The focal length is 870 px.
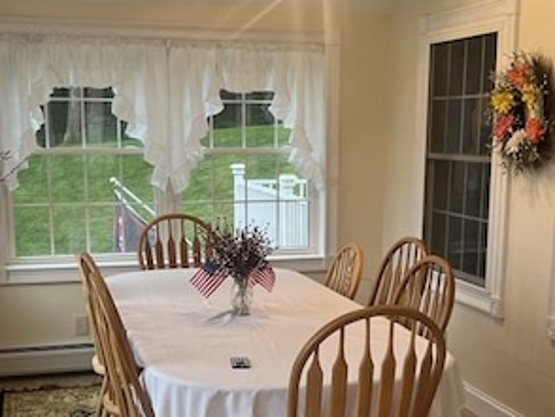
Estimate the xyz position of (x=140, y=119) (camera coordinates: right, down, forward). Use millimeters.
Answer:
(-812, -520, 5231)

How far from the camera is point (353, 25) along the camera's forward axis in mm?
5541

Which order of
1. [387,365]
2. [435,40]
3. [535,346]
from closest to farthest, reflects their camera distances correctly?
[387,365] → [535,346] → [435,40]

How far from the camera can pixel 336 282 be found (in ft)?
14.3

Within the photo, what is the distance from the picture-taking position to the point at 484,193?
4.55m

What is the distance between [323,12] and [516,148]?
75.8 inches

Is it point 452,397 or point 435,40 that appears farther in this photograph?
point 435,40

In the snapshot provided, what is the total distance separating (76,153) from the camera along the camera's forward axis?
17.3 ft

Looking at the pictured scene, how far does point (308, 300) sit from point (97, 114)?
2.22 m

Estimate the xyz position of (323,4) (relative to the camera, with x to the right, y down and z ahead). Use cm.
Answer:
(28, -124, 546)

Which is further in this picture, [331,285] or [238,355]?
[331,285]

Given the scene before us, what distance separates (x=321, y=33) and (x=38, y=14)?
1.69m

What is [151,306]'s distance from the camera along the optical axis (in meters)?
3.59

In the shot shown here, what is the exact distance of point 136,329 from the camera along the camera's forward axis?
3.19 meters

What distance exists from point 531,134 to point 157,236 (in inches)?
80.2

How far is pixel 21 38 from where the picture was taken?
5.04 m

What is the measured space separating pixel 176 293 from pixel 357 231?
6.83ft

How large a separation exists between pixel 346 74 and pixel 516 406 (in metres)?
2.39

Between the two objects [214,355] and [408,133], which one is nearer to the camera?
[214,355]

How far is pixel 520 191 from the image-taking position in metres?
4.16

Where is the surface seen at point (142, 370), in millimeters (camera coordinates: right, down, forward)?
(-441, 531, 2811)

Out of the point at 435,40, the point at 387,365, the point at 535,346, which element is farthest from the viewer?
the point at 435,40

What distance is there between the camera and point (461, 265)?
477 cm
